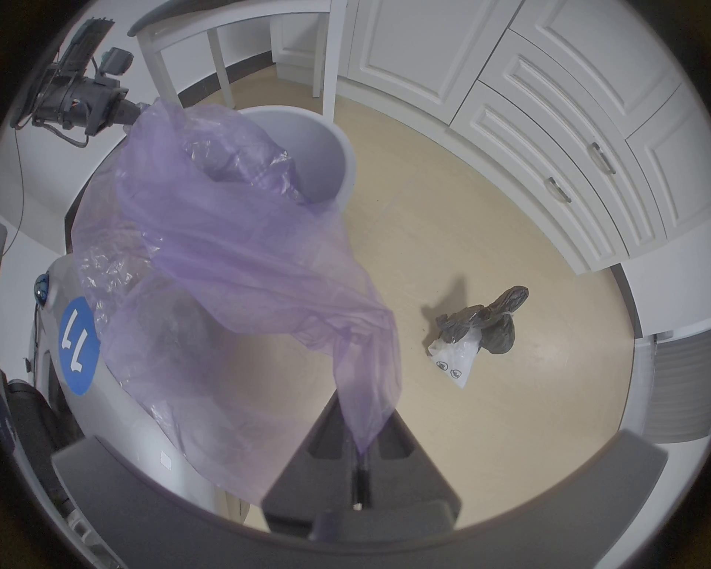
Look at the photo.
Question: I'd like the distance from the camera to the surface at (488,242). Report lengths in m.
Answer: About 0.465 m.

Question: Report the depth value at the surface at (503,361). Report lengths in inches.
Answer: About 15.2 in.

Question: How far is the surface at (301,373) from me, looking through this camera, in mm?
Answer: About 326 mm.

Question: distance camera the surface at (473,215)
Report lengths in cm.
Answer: About 48.0 cm.

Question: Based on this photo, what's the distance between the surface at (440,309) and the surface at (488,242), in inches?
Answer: About 10.4 in.

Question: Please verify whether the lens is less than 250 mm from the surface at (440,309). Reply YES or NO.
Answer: NO.

